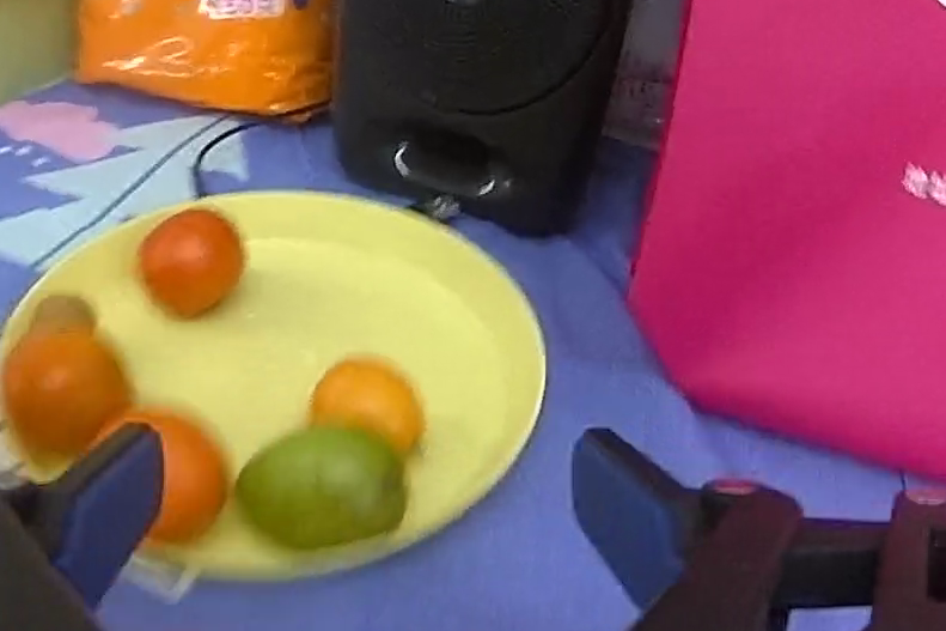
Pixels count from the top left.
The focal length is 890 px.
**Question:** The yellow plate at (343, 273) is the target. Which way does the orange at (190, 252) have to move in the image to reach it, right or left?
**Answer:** Right.

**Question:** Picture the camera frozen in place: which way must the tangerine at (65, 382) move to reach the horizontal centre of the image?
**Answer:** Right.

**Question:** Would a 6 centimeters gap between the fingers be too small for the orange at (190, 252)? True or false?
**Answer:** False.

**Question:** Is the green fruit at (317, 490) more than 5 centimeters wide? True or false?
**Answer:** False.

